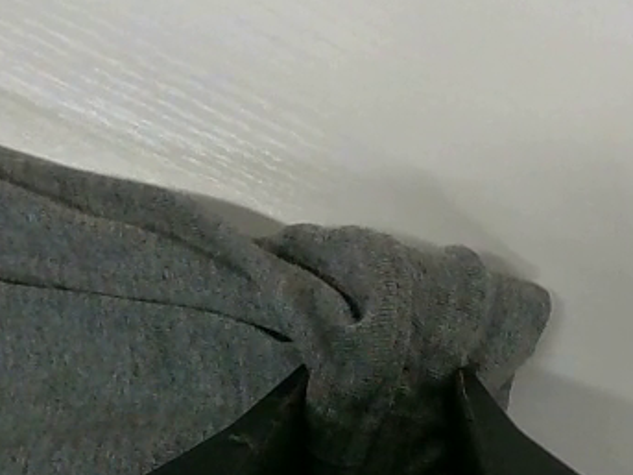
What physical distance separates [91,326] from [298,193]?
0.180 feet

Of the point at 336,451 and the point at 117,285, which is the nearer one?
the point at 336,451

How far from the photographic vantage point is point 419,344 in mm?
142

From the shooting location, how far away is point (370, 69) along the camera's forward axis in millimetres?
177

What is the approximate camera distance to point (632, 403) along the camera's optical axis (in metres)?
0.168

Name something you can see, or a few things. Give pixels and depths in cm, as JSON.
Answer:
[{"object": "shorts", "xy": [388, 305], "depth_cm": 14.0}]

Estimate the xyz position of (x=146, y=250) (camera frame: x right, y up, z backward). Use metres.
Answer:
(-0.035, -0.003, -0.156)

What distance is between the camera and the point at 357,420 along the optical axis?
0.446 ft

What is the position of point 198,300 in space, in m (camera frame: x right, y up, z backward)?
(-0.024, -0.013, -0.154)

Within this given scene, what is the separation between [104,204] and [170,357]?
3.5 centimetres

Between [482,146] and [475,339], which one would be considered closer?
[475,339]

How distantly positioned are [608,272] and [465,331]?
0.162 feet

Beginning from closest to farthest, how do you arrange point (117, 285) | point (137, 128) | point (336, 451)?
point (336, 451) → point (117, 285) → point (137, 128)

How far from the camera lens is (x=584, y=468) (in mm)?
169

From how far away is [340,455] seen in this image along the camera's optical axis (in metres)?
0.135

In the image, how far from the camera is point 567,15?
0.175 m

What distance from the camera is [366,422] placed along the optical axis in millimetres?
136

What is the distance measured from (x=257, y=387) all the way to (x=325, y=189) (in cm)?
5.1
